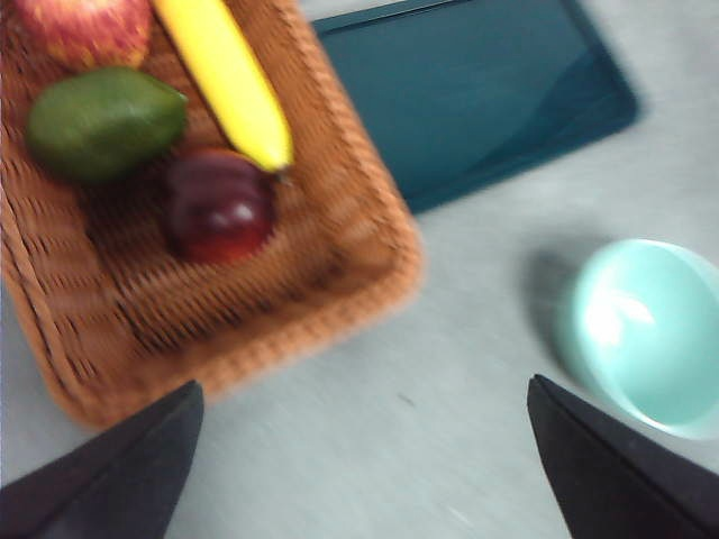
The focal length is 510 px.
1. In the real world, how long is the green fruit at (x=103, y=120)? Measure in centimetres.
Around 8.3 cm, longest side.
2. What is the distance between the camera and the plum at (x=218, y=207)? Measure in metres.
Approximately 0.261 m.
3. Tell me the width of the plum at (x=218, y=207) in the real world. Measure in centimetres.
5.6 cm wide.
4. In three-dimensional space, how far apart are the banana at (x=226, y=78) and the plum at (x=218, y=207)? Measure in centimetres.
That's roughly 9.2 cm.
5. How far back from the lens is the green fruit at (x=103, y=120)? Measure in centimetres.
It's roughly 27.2 cm from the lens.
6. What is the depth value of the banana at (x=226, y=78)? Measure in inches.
I'd say 12.0 in.
